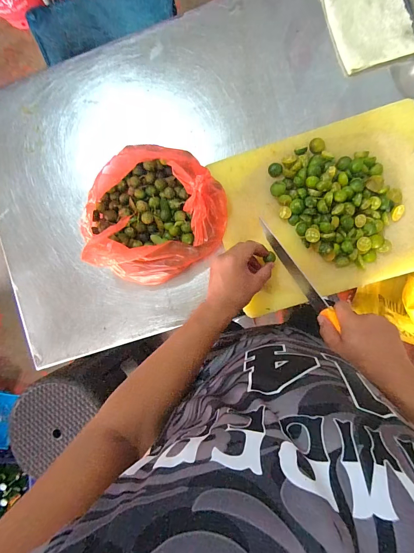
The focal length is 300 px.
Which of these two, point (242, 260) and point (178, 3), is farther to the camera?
point (178, 3)

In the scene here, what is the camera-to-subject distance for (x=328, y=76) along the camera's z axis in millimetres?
564

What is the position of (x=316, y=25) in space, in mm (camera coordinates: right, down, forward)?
(206, -472, 564)

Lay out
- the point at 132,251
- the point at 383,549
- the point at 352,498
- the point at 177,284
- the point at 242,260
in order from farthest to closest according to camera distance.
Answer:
the point at 177,284, the point at 132,251, the point at 242,260, the point at 352,498, the point at 383,549

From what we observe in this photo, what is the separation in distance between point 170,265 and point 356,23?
1.844 feet

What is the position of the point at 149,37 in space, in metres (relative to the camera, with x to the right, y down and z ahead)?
(-0.118, -0.483, 0.606)

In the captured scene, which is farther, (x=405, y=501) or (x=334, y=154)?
(x=334, y=154)

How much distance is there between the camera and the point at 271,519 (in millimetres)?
155

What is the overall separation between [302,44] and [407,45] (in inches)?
7.26

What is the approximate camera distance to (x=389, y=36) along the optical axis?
1.785 feet

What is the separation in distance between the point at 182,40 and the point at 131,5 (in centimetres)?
64.1

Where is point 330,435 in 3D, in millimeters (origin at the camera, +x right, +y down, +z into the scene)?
(90, 116, 219)

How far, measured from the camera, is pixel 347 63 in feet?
1.831

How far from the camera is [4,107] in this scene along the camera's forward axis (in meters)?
0.610

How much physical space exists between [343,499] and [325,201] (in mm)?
450

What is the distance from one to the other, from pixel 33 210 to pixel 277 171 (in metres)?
0.508

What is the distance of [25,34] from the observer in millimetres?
1316

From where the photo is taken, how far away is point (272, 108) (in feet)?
1.904

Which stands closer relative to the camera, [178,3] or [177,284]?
[177,284]

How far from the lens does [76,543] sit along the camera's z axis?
0.153 meters

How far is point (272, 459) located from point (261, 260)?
1.299 feet

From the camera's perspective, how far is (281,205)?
55.3 cm

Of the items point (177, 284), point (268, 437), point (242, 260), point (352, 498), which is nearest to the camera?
point (352, 498)
